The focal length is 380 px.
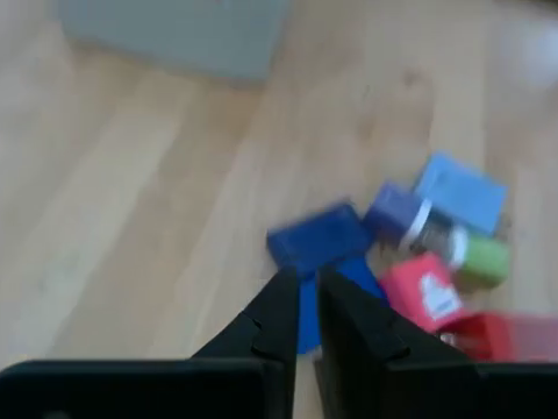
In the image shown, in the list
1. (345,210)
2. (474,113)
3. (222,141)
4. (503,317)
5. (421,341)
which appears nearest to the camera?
(421,341)

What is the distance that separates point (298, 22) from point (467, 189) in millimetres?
234

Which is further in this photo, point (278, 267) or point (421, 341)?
point (278, 267)

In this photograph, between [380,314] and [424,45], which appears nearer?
[380,314]

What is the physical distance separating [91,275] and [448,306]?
0.21m

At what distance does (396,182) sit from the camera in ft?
0.96

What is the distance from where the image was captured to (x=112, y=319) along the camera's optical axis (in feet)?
0.70

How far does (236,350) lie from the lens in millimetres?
60

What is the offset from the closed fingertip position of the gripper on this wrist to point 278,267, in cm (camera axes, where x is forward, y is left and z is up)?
(12.7, 0.8, -1.6)

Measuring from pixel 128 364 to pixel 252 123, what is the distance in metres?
0.28

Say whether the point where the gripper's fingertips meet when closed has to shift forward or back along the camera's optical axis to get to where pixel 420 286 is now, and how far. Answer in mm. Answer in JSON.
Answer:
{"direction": "forward", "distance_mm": 104}

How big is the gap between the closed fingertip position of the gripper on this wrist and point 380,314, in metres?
0.04

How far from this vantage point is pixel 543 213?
30.0 centimetres

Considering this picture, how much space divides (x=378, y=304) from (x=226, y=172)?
8.19 inches

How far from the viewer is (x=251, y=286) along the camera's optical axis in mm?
235

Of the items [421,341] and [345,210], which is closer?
[421,341]

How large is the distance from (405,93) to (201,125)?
0.617 feet

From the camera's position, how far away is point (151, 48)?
0.28 meters

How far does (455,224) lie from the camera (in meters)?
0.25

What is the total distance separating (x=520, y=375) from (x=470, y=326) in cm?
19.5

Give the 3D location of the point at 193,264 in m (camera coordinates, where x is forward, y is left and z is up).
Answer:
(0.236, 0.054, -0.035)

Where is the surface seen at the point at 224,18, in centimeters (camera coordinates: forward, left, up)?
(24.6, 3.6, 12.6)

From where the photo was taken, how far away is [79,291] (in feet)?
0.71

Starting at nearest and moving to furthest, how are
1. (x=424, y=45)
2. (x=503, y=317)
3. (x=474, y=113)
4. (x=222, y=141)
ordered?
(x=503, y=317) → (x=222, y=141) → (x=474, y=113) → (x=424, y=45)

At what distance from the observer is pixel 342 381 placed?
8.1 centimetres

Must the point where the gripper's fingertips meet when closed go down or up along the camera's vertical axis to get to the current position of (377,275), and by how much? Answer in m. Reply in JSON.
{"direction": "down", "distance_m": 0.024}

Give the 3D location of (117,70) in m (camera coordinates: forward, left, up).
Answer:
(0.306, 0.132, 0.114)
